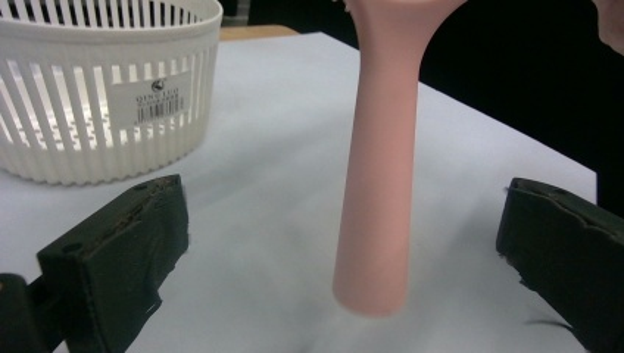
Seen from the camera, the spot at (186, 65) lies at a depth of 0.20 m.
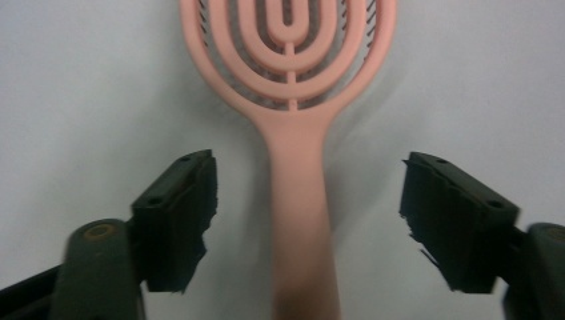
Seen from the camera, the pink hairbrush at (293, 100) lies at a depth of 0.11 m.
